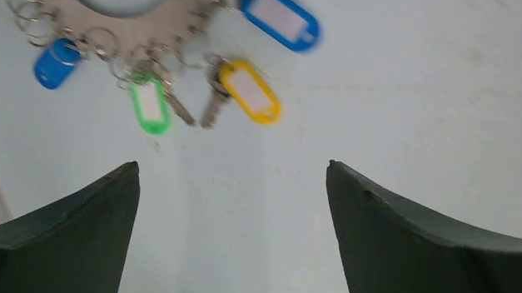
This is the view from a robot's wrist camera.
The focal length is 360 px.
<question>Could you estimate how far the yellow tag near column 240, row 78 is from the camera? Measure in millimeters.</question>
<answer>224 mm</answer>
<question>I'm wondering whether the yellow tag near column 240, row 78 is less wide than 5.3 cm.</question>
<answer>Yes</answer>
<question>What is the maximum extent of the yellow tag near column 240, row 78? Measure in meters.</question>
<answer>0.049 m</answer>
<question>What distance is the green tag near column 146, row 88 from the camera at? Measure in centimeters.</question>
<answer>24.6 cm</answer>
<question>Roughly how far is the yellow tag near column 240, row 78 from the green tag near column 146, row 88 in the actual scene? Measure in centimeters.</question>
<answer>6.7 cm</answer>
